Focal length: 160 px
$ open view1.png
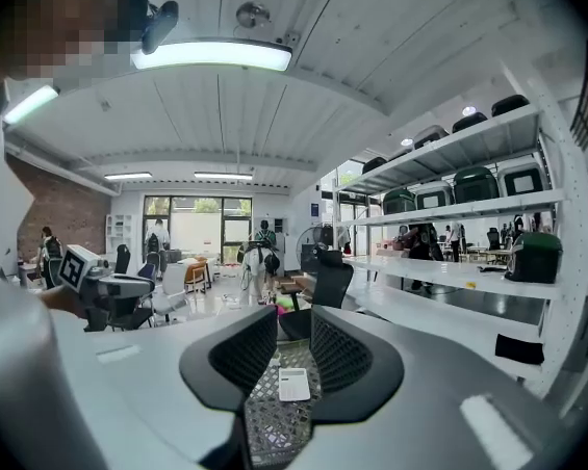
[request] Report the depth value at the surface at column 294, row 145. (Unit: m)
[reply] 2.54
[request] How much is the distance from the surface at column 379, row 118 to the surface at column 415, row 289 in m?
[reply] 2.78
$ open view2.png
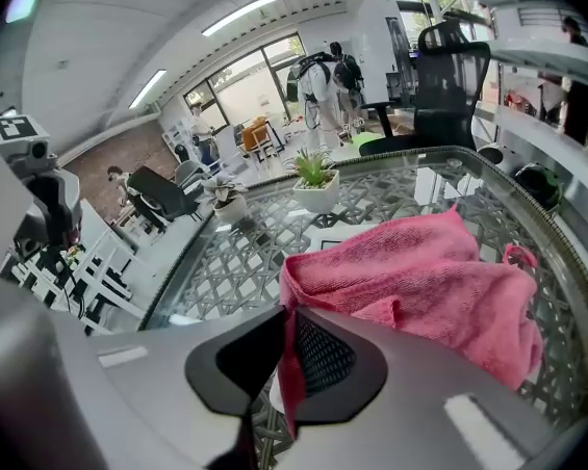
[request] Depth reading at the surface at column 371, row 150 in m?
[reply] 0.81
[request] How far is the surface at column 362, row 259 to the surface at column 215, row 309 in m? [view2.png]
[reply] 0.18
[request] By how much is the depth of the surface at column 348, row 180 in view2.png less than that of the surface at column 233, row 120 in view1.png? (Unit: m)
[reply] 1.51
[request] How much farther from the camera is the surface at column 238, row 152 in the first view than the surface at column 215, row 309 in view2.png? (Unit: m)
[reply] 2.25
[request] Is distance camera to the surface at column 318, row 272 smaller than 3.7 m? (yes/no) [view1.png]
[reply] yes
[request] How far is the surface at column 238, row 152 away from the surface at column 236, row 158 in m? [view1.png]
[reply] 0.30
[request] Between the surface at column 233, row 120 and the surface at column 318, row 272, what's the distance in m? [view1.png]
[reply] 2.34
